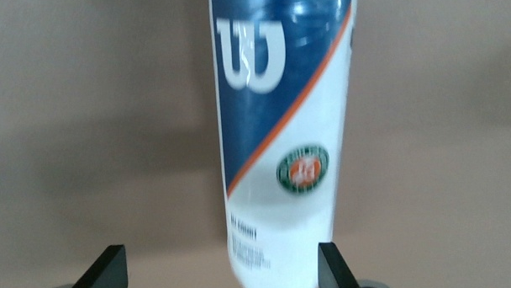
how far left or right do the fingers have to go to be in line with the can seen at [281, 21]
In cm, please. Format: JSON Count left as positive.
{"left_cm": -2.6}

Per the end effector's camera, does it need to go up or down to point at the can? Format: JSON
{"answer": "up"}

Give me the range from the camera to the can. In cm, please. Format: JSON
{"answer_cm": 13.4}

